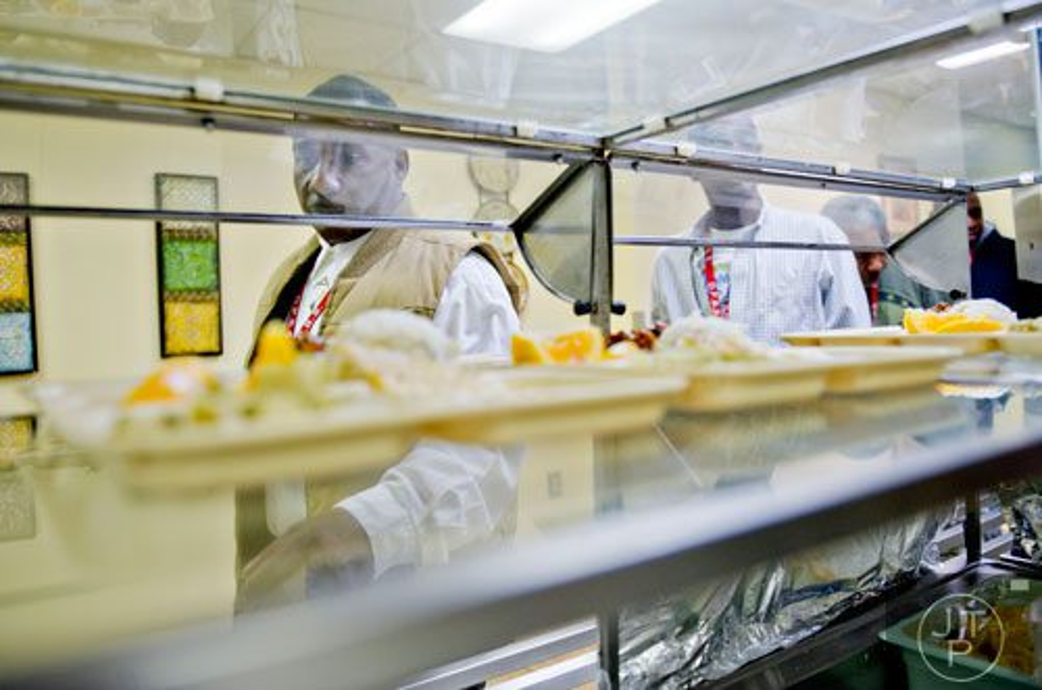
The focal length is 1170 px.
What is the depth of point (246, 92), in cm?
150.6
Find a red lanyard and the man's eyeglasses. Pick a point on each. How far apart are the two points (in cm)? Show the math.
Red lanyard: pixel (713, 288), depth: about 295.7 cm
Man's eyeglasses: pixel (319, 149), depth: about 207.3 cm
Gap in the image plane: about 87.1 cm
Depth gap = 295.7 - 207.3 = 88.4 cm
Straight-line distance = sqrt(gap in the image plane^2 + depth gap^2) = sqrt(87.1^2 + 88.4^2) = 124.1 cm
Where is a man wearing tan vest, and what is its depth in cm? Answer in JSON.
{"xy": [340, 297], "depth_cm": 208.1}
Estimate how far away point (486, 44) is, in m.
1.772
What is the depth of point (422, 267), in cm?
211.8
